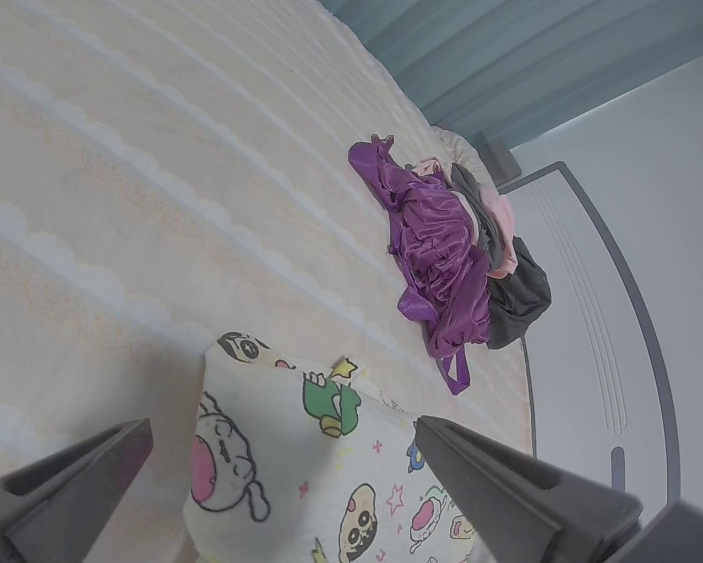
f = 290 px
- Between the spot at pixel (489, 74) and the spot at pixel (235, 228), what's the distance?
[A] 30.1 in
[B] 43.3 in
[C] 62.4 in
- [C]
- Is the spot at pixel (235, 228) more in the foreground than the spot at pixel (187, 280)?
[A] No
[B] Yes
- [A]
- Is the spot at pixel (259, 312) farther from the camera than the spot at pixel (338, 216), or is it the other way around?
[A] the spot at pixel (259, 312)
[B] the spot at pixel (338, 216)
- [B]
- How far away from the viewer does the spot at pixel (142, 350) sit?
[A] 4.2 in
[B] 2.0 in
- [A]
- Depth to the spot at pixel (489, 74), please.
[A] 46.4 in
[B] 101.4 in
- [A]
- For this image, determine the depth of the spot at pixel (145, 145).
[A] 9.0 in
[B] 5.4 in
- [B]
- Please estimate how far the spot at pixel (259, 312) lies from the spot at pixel (142, 350).
[A] 1.4 in
[B] 3.0 in
- [B]
- Find the real distance, not the image one, between the spot at pixel (187, 280) and the spot at pixel (145, 145).
[A] 1.5 in
[B] 5.8 in
[C] 3.7 in
[D] 2.3 in
- [C]
